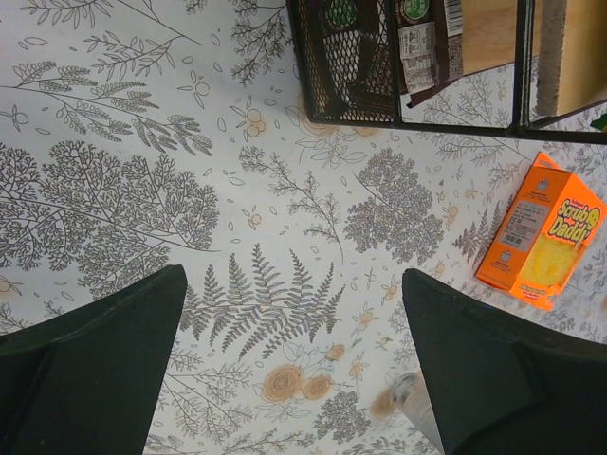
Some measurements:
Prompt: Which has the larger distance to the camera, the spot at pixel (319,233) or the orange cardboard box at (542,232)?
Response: The orange cardboard box at (542,232)

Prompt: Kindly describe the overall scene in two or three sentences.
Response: A light surface printed with ferns, leafy branches and small round motifs fills most of the view. A black basket with packaged goods stands at the top, and a boxed product lies at the right. Two dark gripper fingers extend into the lower part of the image, with a pale, partly hidden object beside the right one.

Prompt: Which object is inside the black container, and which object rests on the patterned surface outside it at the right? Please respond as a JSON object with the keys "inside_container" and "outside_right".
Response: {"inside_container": "a brown package with a barcode", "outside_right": "an orange Scrub Daddy box"}

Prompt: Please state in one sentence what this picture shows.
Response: The picture shows a surface with a botanical pattern, viewed between two dark gripper fingers, with a black basket holding several items and a bright packaged product nearby.

